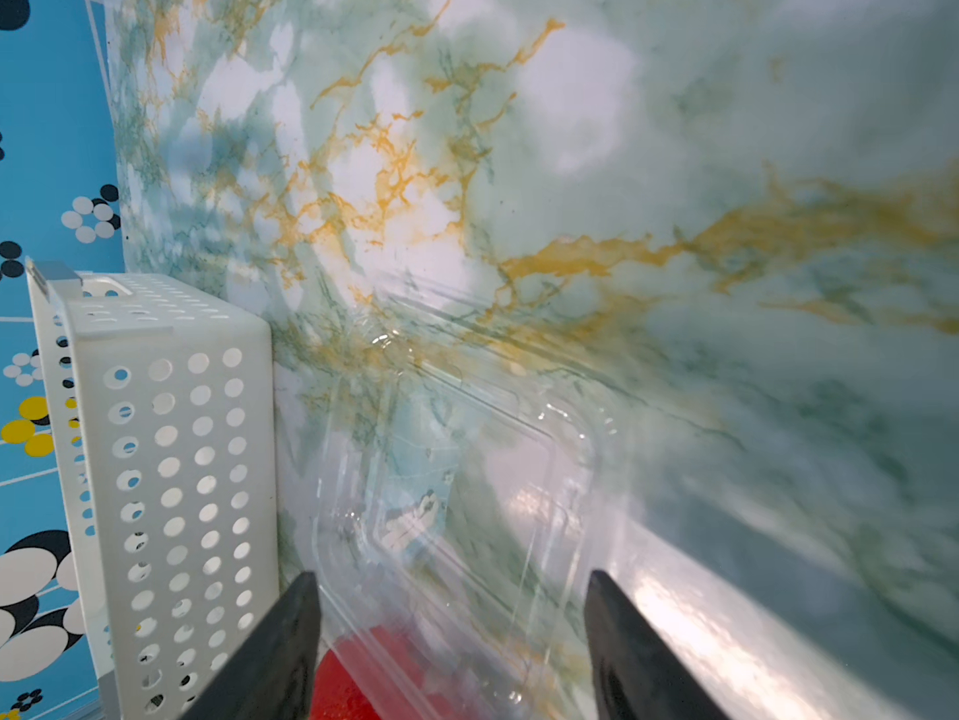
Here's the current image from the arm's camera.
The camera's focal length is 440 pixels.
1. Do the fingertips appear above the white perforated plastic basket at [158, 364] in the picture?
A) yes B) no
B) no
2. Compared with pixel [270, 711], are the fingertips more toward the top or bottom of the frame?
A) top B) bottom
A) top
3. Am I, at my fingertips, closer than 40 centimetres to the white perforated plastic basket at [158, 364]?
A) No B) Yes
B) Yes
